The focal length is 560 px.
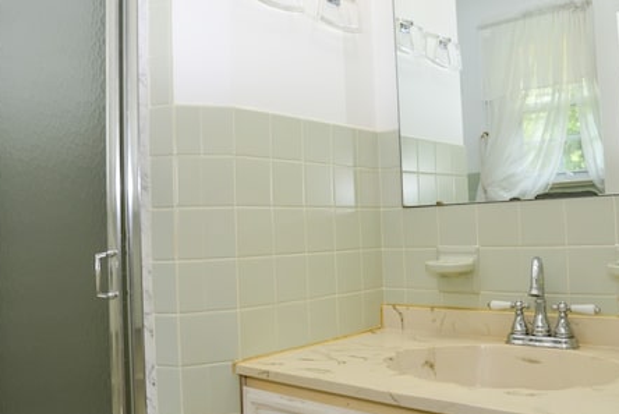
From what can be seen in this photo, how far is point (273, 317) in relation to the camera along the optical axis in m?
1.38

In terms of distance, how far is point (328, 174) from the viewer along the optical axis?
1.55 metres

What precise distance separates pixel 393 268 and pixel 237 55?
30.5 inches

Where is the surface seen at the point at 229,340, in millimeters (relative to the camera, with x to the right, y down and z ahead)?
(-182, 304, 1287)

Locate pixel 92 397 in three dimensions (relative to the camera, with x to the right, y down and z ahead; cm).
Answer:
(-55, 48, 143)

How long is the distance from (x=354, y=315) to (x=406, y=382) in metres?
0.50

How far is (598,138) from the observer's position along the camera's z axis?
4.55ft

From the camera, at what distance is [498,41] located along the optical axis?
1531mm

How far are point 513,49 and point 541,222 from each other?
47 centimetres

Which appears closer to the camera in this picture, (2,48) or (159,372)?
(159,372)

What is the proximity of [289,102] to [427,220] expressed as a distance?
0.52 metres

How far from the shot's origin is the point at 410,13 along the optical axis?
167 cm

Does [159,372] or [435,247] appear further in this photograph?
[435,247]

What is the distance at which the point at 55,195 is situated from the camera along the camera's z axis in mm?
1475

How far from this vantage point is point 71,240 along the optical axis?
4.77 feet

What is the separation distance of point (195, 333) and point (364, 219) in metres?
0.63

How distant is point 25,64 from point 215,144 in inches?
26.0

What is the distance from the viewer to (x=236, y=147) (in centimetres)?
131

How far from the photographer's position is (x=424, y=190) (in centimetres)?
164

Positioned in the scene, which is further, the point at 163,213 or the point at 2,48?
the point at 2,48

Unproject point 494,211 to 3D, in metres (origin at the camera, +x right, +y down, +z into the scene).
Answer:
(0.49, 0.01, 1.51)
